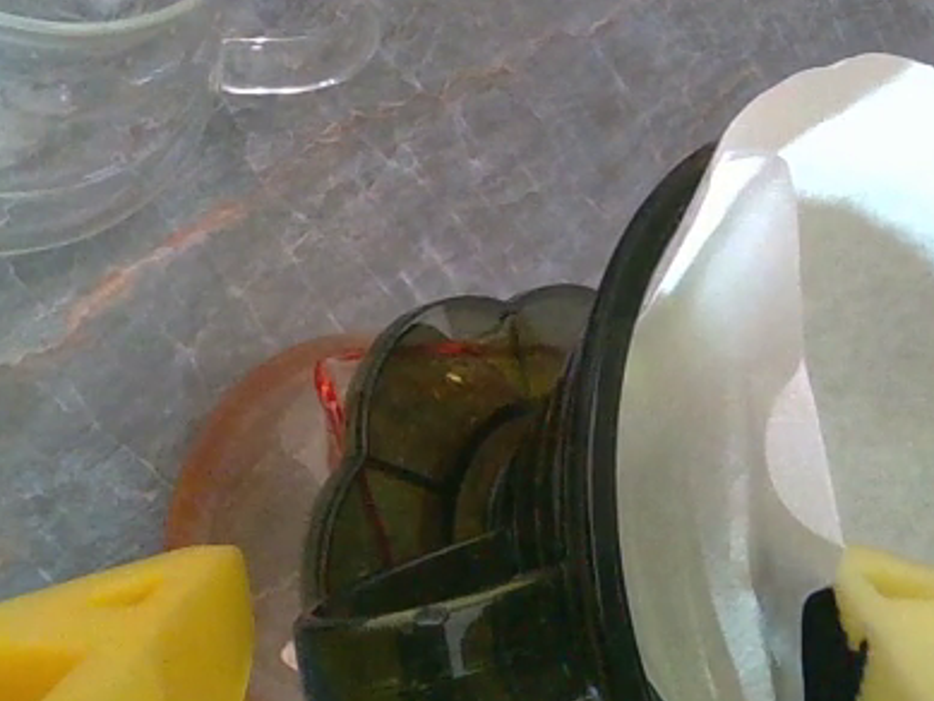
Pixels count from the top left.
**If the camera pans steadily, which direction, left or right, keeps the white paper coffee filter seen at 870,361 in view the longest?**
right

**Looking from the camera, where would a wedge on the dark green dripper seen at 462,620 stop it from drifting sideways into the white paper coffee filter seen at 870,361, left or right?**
right

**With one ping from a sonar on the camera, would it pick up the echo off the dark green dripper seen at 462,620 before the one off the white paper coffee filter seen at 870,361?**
yes

